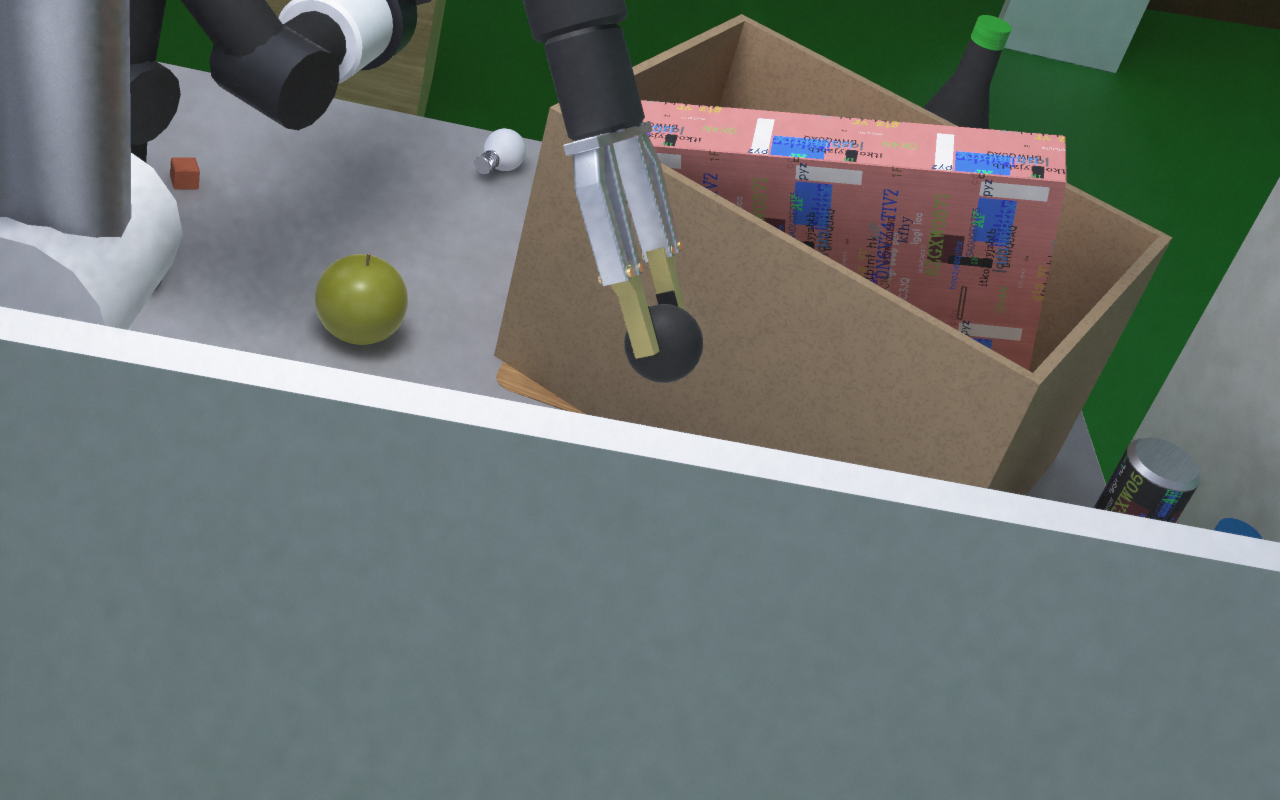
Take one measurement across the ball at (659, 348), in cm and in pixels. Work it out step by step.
Physical span ~ 4.1 cm
Opposite edges: (638, 372), (691, 316)
Span in the image = sqrt((691 - 638)**2 + (372 - 316)**2) = 77 px
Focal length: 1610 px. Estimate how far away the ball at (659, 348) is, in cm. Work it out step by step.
Distance from the camera = focal length * physical span / span in the image = 1610 * 4.1 / 77 = 85.7 cm
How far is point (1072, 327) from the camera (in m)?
1.24
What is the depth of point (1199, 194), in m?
3.37
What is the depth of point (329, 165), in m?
1.39
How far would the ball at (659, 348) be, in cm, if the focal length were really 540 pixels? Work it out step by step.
Distance from the camera = focal length * physical span / span in the image = 540 * 4.1 / 77 = 28.8 cm
